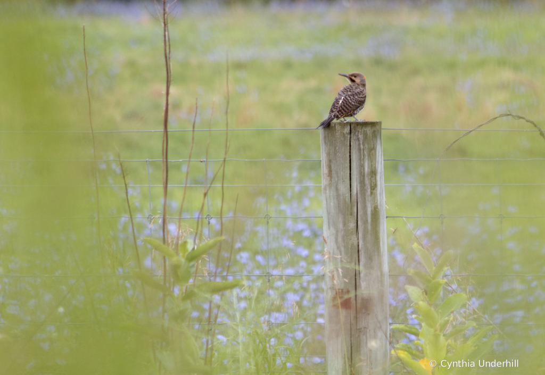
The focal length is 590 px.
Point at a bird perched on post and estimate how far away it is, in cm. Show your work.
Position in the image: (348, 99)
Edges: (322, 128), (364, 75)
Apparent size = √((364 − 322)² + (128 − 75)²) = 68 px
Real size ≈ 23.5 cm
Depth = focal length × real size / apparent size = 590 × 23.5 / 68 = 203.9 cm
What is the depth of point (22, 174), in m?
0.599
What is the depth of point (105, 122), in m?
0.622
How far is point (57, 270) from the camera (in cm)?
61.5
